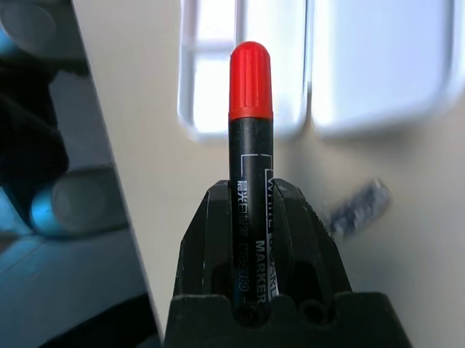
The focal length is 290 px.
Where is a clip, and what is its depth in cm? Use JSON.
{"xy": [357, 208], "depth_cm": 18.9}
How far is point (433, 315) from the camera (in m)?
0.182
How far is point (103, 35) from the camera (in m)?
0.223
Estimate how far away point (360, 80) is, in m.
0.157
